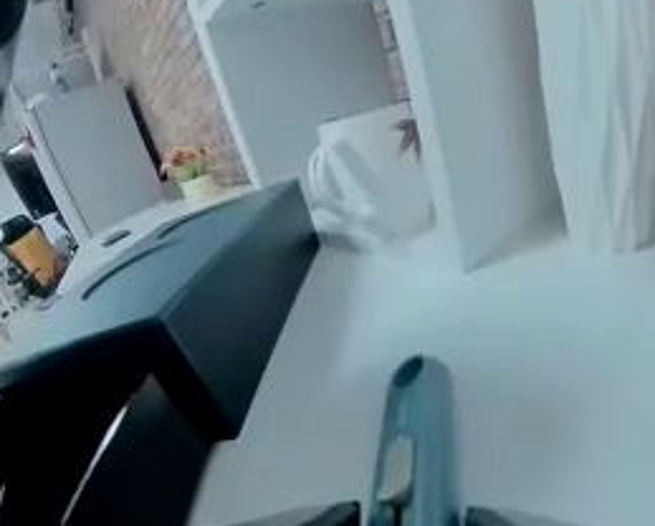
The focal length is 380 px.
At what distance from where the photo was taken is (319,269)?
32.0 centimetres

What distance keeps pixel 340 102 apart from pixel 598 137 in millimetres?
345

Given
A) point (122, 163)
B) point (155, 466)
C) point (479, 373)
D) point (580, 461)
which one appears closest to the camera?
point (580, 461)

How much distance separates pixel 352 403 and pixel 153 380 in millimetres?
84

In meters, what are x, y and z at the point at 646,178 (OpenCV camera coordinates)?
(0.171, -0.054, 0.166)

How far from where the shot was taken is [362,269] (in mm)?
291

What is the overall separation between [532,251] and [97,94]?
2442mm

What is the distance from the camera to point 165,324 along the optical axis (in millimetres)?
146

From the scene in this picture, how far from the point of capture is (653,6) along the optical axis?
134 mm

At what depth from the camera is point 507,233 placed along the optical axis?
0.249 metres

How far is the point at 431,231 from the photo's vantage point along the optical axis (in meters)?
0.287

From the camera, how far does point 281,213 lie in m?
0.298

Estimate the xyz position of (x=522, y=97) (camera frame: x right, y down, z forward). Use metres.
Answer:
(0.127, -0.118, 0.233)

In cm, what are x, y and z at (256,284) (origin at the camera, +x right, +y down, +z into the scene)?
(-4.2, 1.2, 22.8)

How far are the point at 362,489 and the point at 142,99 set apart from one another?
2.335m

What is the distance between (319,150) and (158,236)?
6.30 inches

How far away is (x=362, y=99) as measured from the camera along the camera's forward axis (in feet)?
1.569

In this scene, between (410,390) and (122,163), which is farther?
(122,163)

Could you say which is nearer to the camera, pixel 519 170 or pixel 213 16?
pixel 519 170

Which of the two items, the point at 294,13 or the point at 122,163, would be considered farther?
the point at 122,163

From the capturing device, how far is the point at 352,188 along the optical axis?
27.2 centimetres

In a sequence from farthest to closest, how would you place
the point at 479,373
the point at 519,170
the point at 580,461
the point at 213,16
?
the point at 213,16
the point at 519,170
the point at 479,373
the point at 580,461

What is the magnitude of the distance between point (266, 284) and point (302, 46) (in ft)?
1.045
